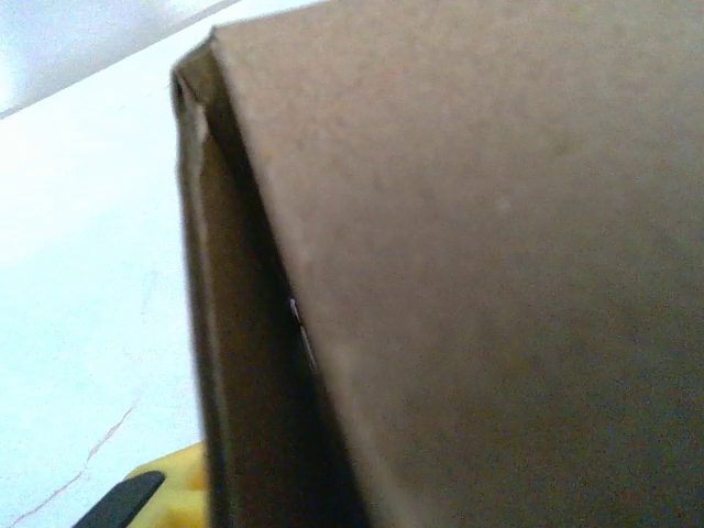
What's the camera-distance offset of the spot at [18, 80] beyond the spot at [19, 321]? 10.7cm
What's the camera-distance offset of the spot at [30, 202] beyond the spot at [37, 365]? 6.5cm
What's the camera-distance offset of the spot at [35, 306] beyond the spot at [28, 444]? 4.1cm
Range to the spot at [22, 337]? 22.1cm
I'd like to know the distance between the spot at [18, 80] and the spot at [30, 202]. 12.9cm
